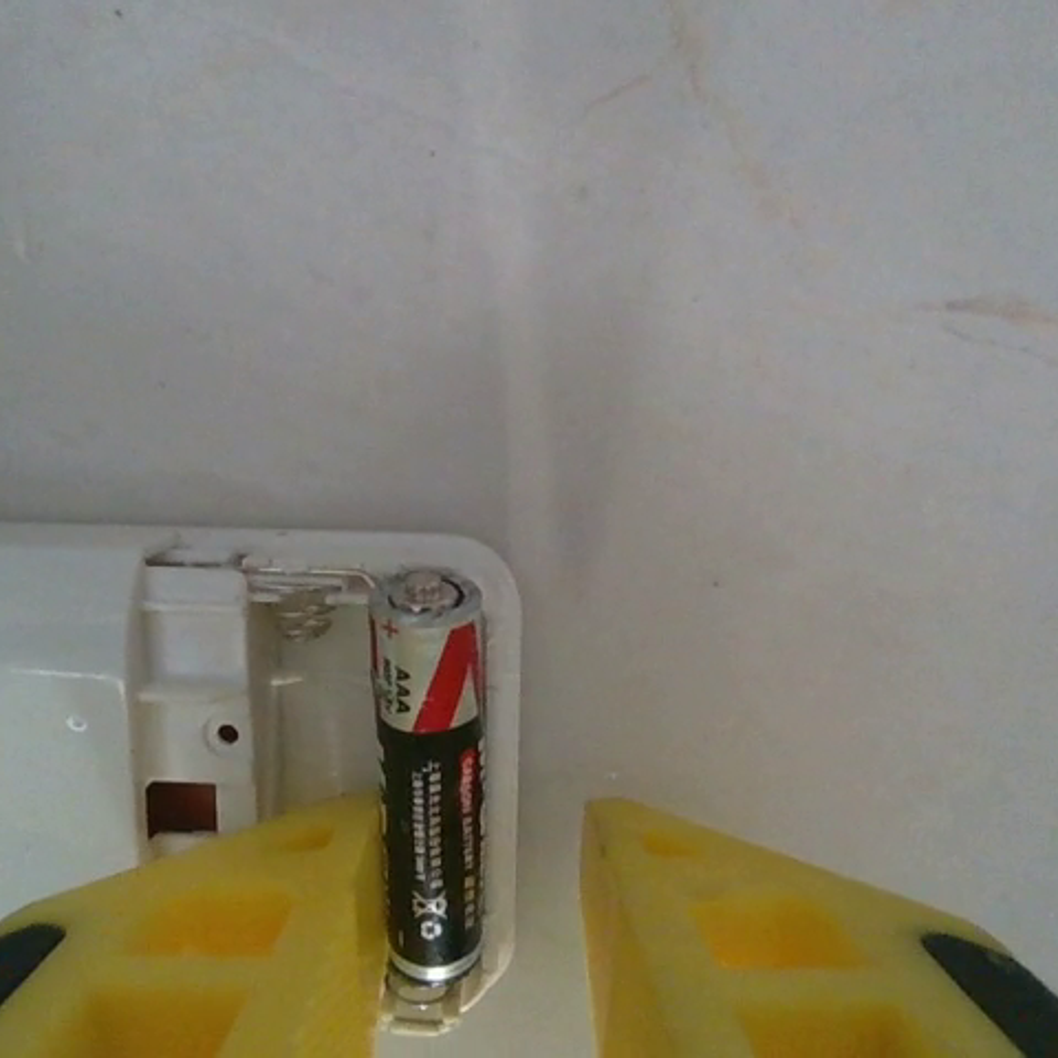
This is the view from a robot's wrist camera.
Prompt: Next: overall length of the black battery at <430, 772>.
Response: In the real world, the longest dimension of the black battery at <430, 772> is about 4.3 cm.

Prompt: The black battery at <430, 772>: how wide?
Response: A grasp on the black battery at <430, 772> requires a jaw opening of about 1.0 cm.

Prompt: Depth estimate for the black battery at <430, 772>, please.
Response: The image puts the black battery at <430, 772> at a depth of 8.4 cm.

